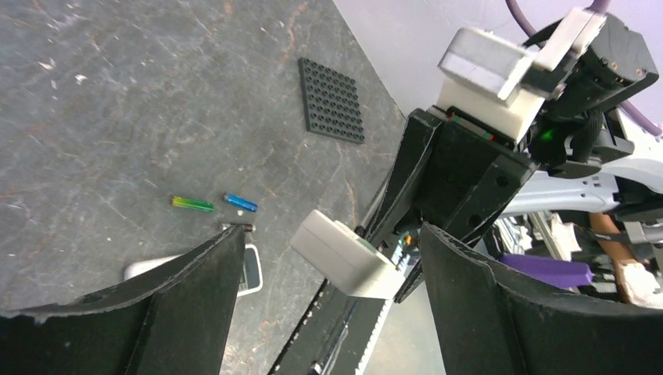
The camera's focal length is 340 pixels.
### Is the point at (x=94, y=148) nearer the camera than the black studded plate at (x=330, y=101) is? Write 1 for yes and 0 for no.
1

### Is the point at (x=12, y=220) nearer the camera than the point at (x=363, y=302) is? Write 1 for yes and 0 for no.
1

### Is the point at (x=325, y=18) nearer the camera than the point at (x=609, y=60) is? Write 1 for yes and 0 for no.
0

